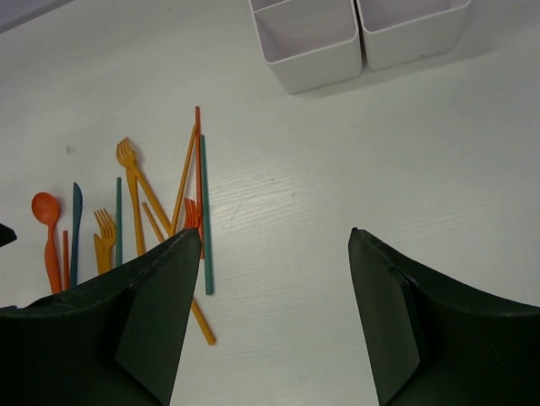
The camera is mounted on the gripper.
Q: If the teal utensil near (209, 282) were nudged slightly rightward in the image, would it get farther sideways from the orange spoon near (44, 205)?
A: yes
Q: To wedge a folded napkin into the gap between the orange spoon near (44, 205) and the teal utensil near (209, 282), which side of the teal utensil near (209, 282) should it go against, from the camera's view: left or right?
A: left
